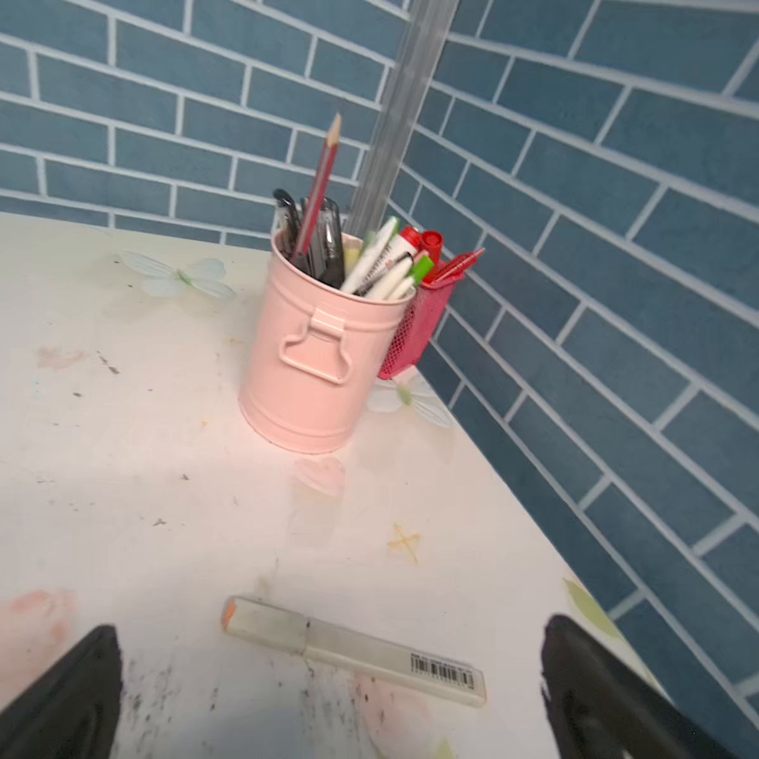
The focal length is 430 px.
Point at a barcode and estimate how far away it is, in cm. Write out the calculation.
Pixel: (443, 671)
Opposite edges: (411, 662), (474, 681)
Size in the image = sqrt((474 - 411)**2 + (681 - 662)**2) = 66 px
Actual size ~ 3.4 cm
Depth = focal length * actual size / size in the image = 430 * 3.4 / 66 = 22.2 cm
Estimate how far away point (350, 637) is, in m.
0.21
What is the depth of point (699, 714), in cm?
27.3
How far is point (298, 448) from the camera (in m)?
0.30
